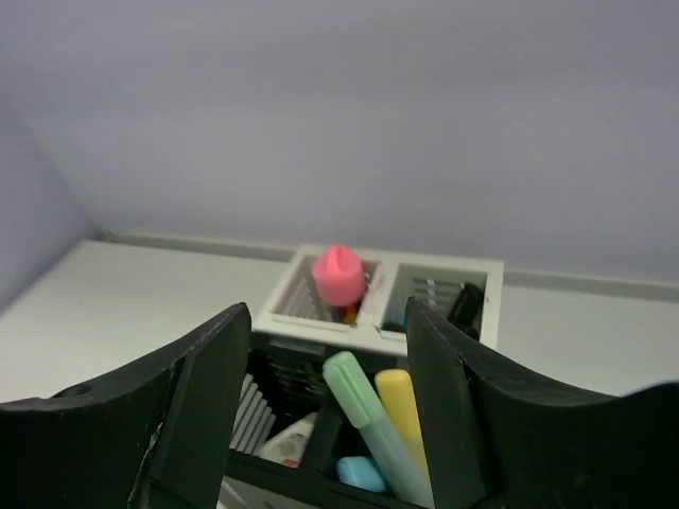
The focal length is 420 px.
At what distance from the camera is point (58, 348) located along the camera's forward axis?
0.556 metres

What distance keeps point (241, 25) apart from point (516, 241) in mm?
388

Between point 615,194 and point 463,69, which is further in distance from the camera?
point 615,194

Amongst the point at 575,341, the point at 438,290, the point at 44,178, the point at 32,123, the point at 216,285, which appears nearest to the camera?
the point at 438,290

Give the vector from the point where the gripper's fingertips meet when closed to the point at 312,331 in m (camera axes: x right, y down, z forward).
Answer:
(-0.018, 0.038, 0.179)

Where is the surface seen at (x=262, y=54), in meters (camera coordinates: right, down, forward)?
(-0.084, -0.217, 0.446)

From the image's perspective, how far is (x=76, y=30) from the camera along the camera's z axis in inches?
19.71

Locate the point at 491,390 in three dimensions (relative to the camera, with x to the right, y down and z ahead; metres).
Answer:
(0.026, 0.023, 0.072)

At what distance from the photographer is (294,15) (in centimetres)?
40.7

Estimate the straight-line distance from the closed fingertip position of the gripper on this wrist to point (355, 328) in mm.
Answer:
176

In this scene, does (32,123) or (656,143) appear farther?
(32,123)

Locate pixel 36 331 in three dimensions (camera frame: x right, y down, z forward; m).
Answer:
(-0.435, 0.105, 0.591)

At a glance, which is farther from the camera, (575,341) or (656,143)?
(575,341)

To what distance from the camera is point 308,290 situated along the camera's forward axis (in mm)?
394

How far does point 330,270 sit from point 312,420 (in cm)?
12.7

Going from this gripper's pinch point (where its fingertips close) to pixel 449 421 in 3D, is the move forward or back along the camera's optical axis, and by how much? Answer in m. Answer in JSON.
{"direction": "back", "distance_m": 0.058}

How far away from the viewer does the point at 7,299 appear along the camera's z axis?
0.653 m

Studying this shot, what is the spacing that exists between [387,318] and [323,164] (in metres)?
0.251

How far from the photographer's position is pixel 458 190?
1.571 feet

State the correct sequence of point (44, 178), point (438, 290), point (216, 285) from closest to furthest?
point (438, 290), point (216, 285), point (44, 178)

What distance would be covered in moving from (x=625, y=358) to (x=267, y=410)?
1.112 ft

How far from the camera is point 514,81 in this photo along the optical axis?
38.3 cm

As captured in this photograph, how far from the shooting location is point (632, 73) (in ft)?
1.145

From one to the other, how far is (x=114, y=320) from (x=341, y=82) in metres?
0.439

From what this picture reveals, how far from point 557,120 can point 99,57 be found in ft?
1.753

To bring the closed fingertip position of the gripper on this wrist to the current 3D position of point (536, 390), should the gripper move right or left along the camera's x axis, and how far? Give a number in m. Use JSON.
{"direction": "right", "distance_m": 0.039}

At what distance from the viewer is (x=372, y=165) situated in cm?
49.4
